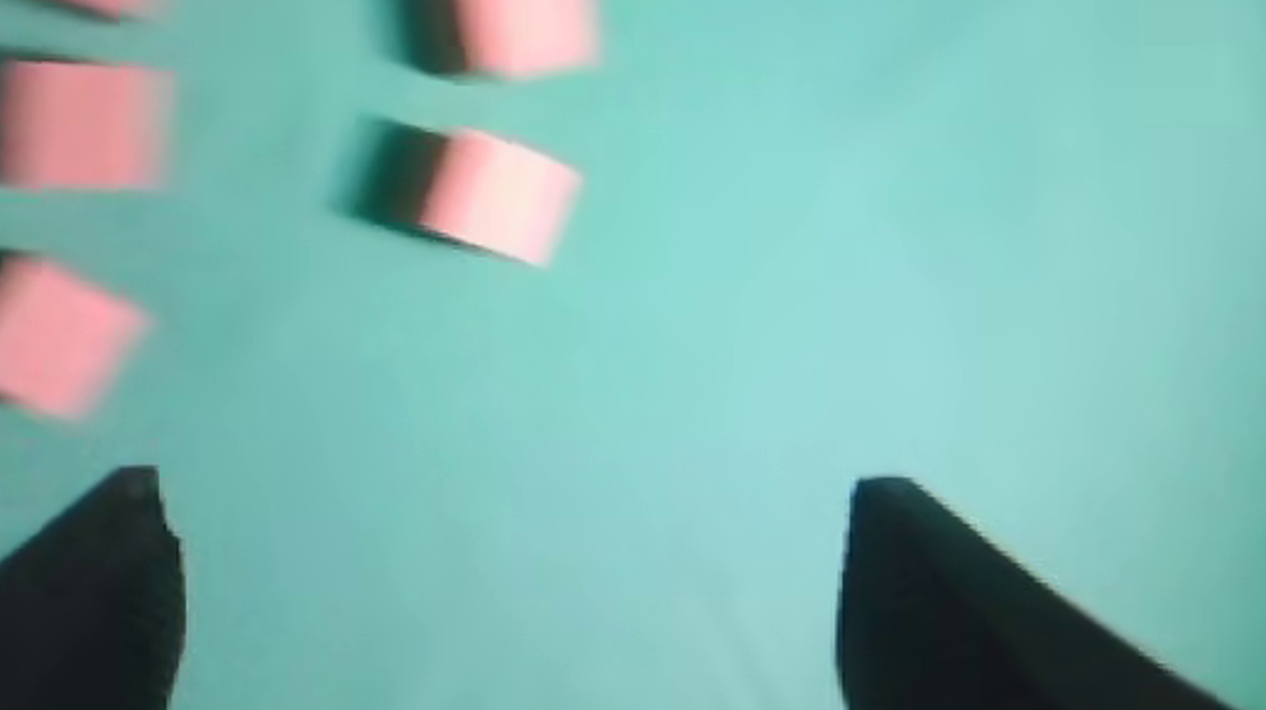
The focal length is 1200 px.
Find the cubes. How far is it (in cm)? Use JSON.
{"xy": [500, 192], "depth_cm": 33.5}
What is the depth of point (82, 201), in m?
0.313
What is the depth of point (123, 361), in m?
0.320
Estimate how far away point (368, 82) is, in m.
0.343
